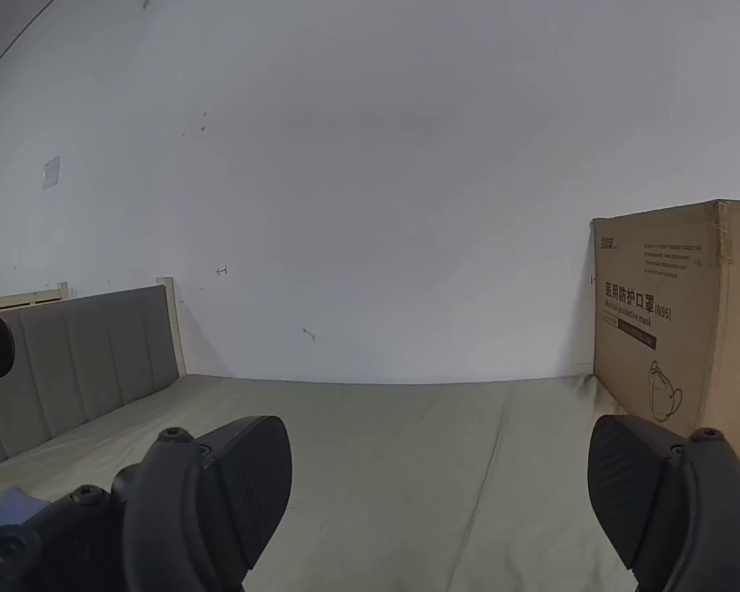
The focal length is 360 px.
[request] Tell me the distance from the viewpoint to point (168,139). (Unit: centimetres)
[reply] 124.1cm
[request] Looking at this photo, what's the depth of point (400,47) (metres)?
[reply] 0.984m
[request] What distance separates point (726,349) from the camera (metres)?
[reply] 0.367m
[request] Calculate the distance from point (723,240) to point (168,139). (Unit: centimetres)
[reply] 172.0cm
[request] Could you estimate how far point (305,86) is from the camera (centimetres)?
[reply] 107.8cm
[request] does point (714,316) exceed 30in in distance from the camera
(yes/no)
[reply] no
